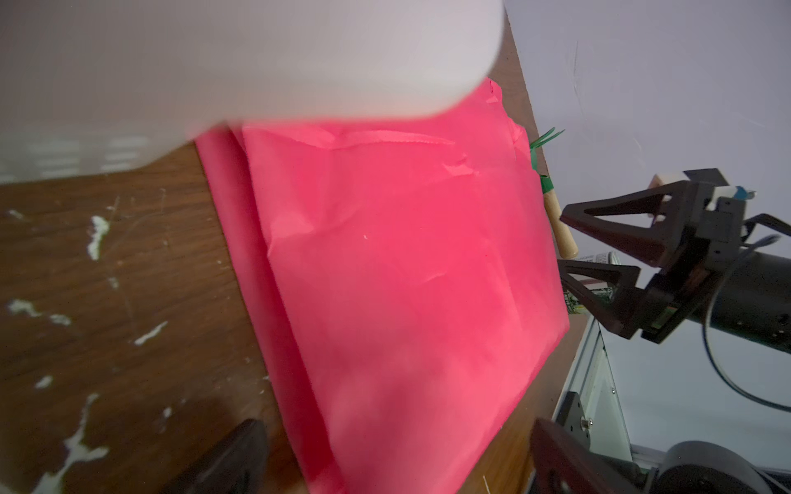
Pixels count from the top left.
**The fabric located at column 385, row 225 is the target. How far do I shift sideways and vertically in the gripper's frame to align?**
left: 0.4 cm, then up: 4.4 cm

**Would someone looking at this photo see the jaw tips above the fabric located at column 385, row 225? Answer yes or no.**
no

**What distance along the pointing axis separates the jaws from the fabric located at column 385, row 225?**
about 6.0 cm

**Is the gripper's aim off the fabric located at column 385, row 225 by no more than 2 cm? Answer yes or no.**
no

